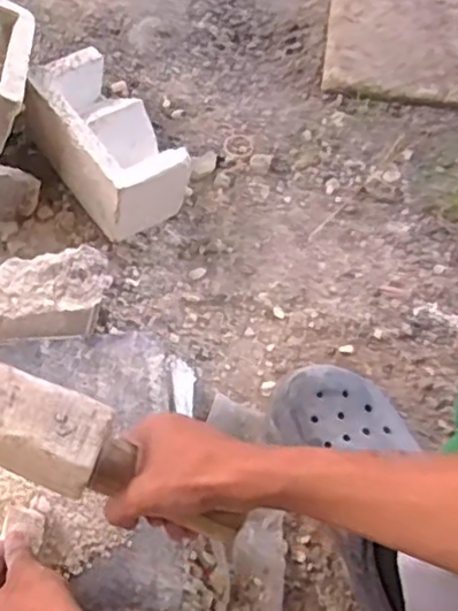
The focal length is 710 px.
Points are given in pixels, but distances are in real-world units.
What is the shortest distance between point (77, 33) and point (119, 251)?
0.34m

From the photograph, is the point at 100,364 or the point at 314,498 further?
the point at 100,364

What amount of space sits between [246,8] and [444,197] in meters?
0.41

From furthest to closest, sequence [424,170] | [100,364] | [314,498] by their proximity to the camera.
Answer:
[424,170]
[100,364]
[314,498]

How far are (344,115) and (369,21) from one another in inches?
5.62

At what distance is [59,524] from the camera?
57.0 cm

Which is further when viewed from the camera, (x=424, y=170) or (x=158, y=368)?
(x=424, y=170)

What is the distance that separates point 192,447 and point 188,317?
0.31 metres

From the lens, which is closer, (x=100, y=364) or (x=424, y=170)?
(x=100, y=364)

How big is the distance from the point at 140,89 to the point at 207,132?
10.7 cm

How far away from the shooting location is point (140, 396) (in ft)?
2.09

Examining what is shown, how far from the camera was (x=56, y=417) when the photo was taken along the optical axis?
463mm

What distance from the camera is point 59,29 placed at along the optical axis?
3.067 ft

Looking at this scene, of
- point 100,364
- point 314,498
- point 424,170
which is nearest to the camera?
point 314,498

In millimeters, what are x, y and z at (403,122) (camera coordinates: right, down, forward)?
(211, -229, 923)

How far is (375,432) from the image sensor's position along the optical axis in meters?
0.67

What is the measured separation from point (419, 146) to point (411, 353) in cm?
28.8

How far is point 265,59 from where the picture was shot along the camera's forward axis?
38.44 inches

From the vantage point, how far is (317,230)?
0.85 meters

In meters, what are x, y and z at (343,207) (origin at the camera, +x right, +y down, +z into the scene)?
(0.131, -0.116, 0.868)

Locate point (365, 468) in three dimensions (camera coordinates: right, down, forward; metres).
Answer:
(0.078, 0.096, 0.434)

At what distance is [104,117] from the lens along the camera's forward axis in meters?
0.76

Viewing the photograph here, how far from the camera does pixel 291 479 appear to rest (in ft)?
1.45
